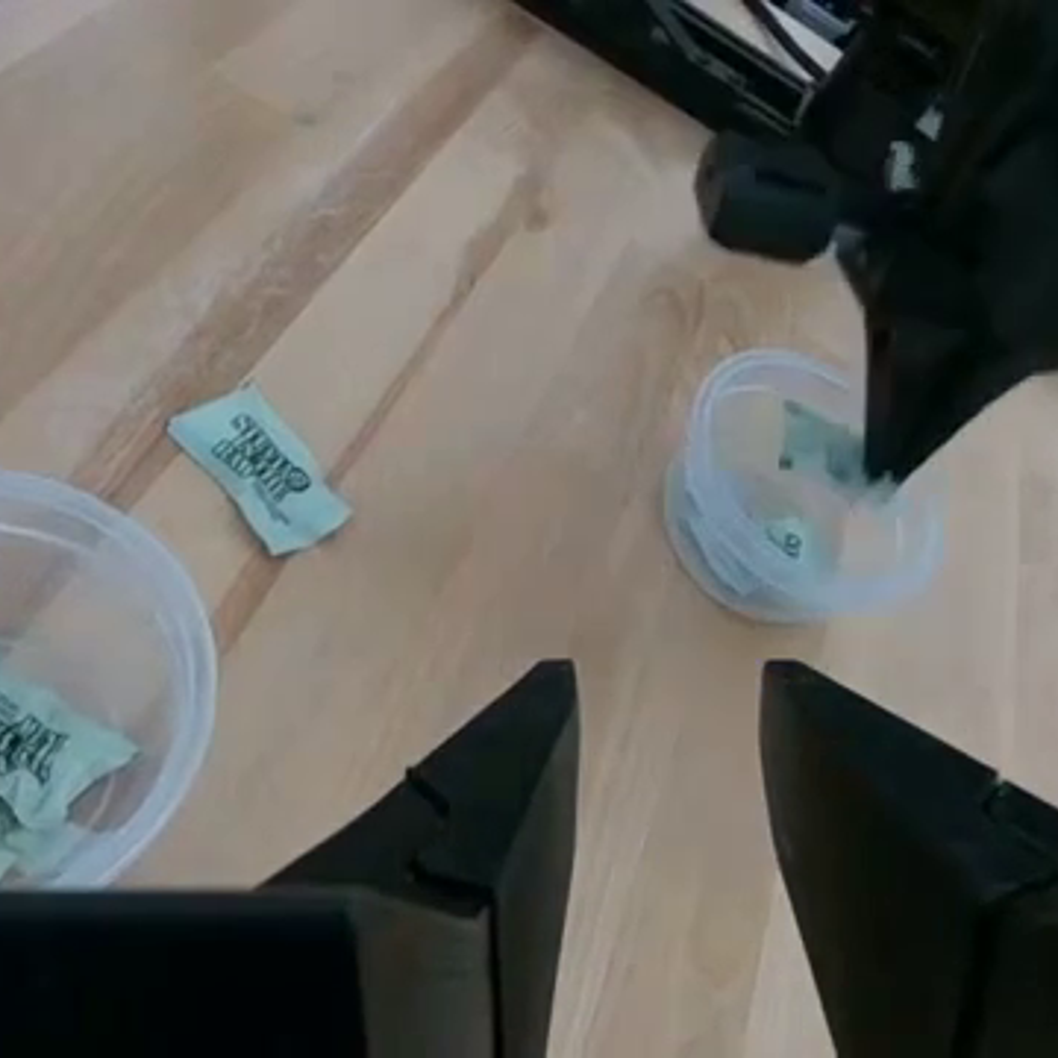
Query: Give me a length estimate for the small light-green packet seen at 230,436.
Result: 2.3 in
